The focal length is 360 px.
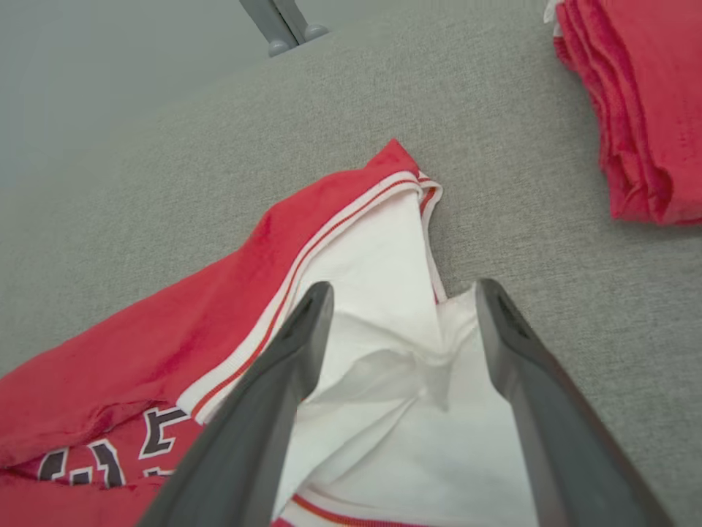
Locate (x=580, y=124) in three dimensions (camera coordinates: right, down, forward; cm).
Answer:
(11.4, -6.9, 16.8)

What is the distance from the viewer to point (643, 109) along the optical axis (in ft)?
0.383

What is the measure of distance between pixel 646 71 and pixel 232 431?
17.3 cm

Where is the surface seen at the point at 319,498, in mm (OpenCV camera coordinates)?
(-12, 94, 146)

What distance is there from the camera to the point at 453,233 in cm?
17.4

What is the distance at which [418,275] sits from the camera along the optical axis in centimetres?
15.2

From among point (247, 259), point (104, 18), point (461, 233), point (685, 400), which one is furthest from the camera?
point (104, 18)

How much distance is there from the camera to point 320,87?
0.269 m

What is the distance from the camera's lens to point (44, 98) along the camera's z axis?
724 millimetres

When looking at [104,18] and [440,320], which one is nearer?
[440,320]

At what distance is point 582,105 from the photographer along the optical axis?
0.172 metres

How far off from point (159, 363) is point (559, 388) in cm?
20.1

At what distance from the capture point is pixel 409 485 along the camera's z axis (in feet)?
0.443

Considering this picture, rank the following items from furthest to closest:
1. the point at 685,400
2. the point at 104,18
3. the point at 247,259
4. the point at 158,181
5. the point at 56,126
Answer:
the point at 56,126, the point at 104,18, the point at 158,181, the point at 247,259, the point at 685,400

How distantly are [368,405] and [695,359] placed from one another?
124 millimetres

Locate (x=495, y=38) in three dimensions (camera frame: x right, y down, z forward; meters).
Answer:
(0.091, -0.143, 0.218)

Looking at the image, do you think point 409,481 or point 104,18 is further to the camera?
point 104,18

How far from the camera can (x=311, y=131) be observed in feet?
0.815

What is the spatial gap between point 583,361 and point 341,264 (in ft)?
0.359

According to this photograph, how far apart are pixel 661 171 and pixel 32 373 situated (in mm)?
363

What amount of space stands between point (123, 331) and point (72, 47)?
2.136 ft

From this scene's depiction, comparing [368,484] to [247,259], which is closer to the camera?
[368,484]

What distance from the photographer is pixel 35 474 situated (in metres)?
0.225
